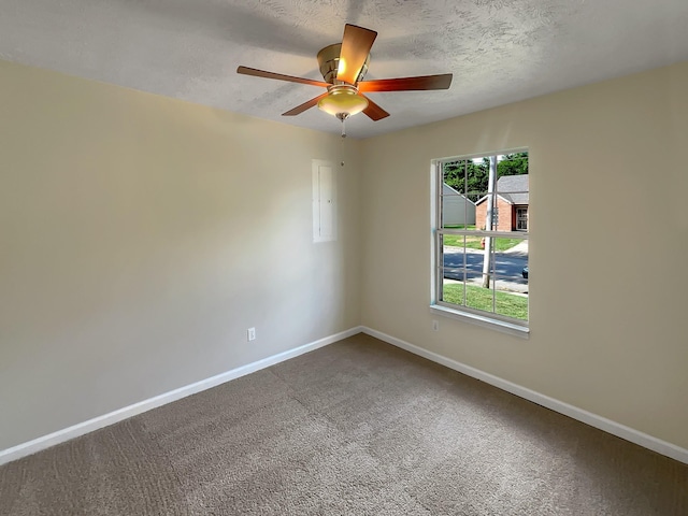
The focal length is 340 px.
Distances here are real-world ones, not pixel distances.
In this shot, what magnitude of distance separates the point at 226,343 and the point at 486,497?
2277mm

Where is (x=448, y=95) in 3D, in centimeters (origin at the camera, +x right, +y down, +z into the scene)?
(78, -121, 250)

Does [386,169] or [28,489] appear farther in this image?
[386,169]

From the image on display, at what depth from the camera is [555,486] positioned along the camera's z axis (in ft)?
6.16

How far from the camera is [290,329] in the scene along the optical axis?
3539mm

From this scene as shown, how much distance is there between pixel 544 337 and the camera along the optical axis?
2646 mm

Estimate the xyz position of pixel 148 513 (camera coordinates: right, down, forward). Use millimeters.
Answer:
(-1003, 1313, 1733)

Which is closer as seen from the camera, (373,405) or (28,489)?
(28,489)

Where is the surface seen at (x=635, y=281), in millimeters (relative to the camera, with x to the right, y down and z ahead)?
(1901, 151, 2195)

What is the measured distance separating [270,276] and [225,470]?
170 cm

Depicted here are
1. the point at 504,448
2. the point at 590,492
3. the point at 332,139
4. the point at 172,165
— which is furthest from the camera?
the point at 332,139

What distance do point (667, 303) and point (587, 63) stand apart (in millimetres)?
1537

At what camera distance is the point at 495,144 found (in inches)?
110

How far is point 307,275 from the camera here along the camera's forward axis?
365cm

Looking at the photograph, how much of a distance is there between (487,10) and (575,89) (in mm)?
1313

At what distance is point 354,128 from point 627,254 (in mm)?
2501

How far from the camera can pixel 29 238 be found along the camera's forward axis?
6.90ft

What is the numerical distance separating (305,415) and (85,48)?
2.69 metres

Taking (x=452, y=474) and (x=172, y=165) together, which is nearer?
(x=452, y=474)

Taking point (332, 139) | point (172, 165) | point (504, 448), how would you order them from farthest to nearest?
point (332, 139), point (172, 165), point (504, 448)

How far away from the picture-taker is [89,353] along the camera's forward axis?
2365mm

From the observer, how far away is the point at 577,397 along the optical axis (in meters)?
2.49

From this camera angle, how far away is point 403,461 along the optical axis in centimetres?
208
